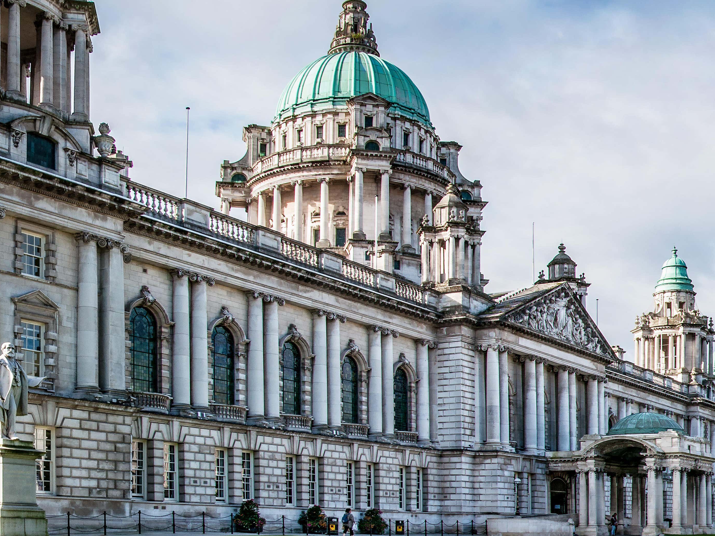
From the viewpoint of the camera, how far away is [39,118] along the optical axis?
44637mm

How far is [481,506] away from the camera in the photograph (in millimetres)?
72428

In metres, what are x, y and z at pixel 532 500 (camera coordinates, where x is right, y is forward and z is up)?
(11.15, 77.81, -15.21)

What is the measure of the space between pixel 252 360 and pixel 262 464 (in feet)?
16.8

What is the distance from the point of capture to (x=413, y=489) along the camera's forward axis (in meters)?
70.5

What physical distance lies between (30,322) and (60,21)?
15736mm

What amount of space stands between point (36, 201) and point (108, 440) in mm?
10010

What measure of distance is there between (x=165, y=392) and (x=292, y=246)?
13.8 meters

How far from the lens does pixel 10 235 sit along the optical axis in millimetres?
42503

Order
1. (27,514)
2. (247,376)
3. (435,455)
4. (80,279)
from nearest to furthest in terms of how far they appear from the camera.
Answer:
(27,514) → (80,279) → (247,376) → (435,455)

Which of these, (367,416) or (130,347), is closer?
(130,347)

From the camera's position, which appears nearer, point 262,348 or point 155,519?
point 155,519

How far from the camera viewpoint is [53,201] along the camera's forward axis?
44141mm

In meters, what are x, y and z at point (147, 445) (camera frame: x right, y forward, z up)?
(-9.09, 49.04, -7.73)

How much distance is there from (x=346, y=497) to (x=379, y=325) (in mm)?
10371

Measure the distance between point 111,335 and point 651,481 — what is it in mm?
43292

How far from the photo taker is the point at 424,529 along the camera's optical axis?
69.4 meters

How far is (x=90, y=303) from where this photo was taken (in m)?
45.3

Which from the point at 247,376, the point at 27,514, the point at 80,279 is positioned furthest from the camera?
the point at 247,376

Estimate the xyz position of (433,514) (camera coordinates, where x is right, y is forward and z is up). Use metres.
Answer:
(4.47, 71.23, -15.01)

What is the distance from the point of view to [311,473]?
60.5 meters

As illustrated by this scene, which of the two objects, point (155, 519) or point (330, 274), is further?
point (330, 274)

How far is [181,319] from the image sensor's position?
52.1 metres
